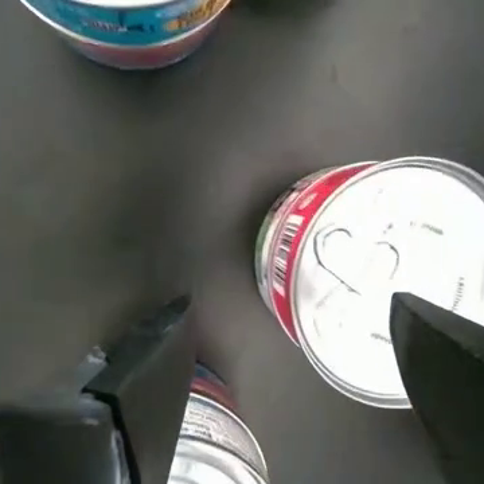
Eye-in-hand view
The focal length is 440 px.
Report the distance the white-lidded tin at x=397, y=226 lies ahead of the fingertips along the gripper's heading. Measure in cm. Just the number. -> 4
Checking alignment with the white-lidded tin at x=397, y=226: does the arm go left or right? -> right
